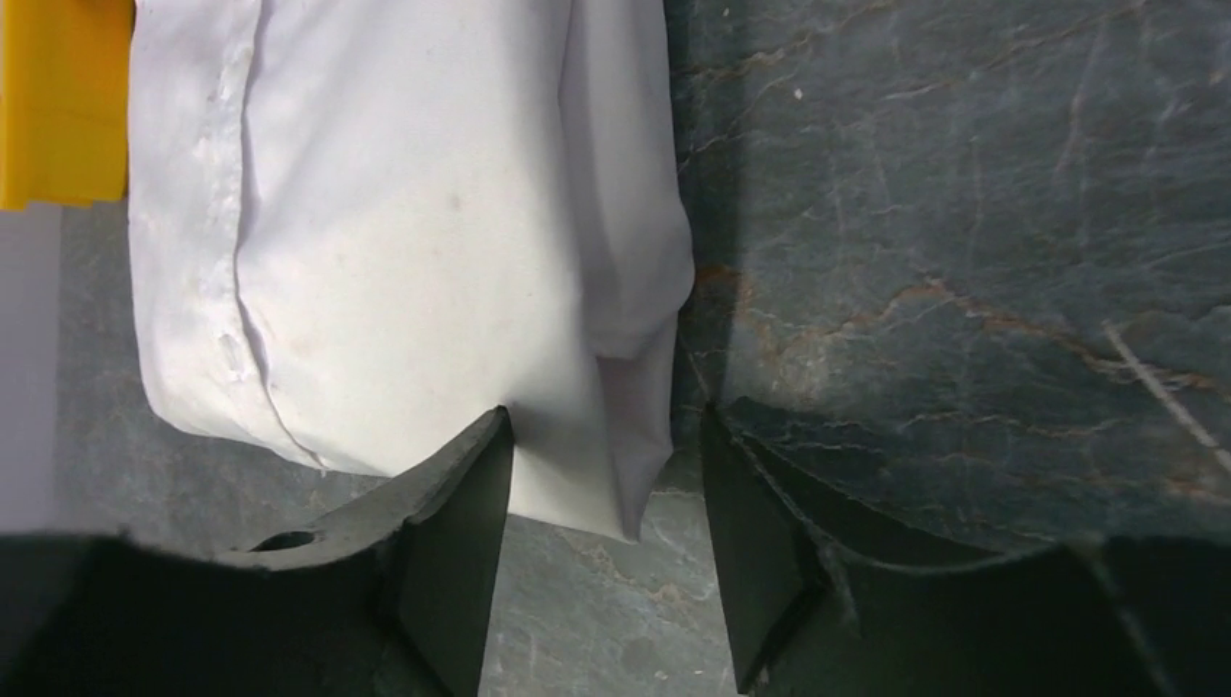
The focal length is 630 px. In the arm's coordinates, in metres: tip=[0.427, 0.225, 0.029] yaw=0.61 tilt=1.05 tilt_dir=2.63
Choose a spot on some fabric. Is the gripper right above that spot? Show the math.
Fabric: at (408, 224)
Going straight down, the gripper lands at: (605, 421)
Gap right in the picture ≈ -0.031 m
Gap up in the picture ≈ 0.045 m
Picture right, in the arm's axes = (cos(yaw), sin(yaw)) = (cos(0.61), sin(0.61)) = (0.820, 0.573)
Picture up, in the arm's axes = (-sin(yaw), cos(yaw)) = (-0.573, 0.820)
Move = gap right × picture right + gap up × picture up = -0.031 × (0.820, 0.573) + 0.045 × (-0.573, 0.820) = (-0.051, 0.019) m
New position = tip + move = (0.427, 0.225) + (-0.051, 0.019) = (0.376, 0.244) m
Distance to move = √((-0.051)² + 0.019²) = 0.054 m
Lined up (within 0.02 m)? 0.054 ≥ 0.02, so no
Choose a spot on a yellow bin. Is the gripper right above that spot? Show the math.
Yellow bin: at (66, 35)
Going straight down, the gripper lands at: (605, 421)
Gap right in the picture ≈ -0.385 m
Gap up in the picture ≈ 0.205 m
Picture right, in the arm's axes = (cos(yaw), sin(yaw)) = (cos(0.61), sin(0.61)) = (0.820, 0.573)
Picture up, in the arm's axes = (-sin(yaw), cos(yaw)) = (-0.573, 0.820)
Move = gap right × picture right + gap up × picture up = -0.385 × (0.820, 0.573) + 0.205 × (-0.573, 0.820) = (-0.433, -0.053) m
New position = tip + move = (0.427, 0.225) + (-0.433, -0.053) = (-0.006, 0.172) m
Distance to move = √((-0.433)² + (-0.053)²) = 0.436 m
Lined up (within 0.02 m)? 0.436 ≥ 0.02, so no
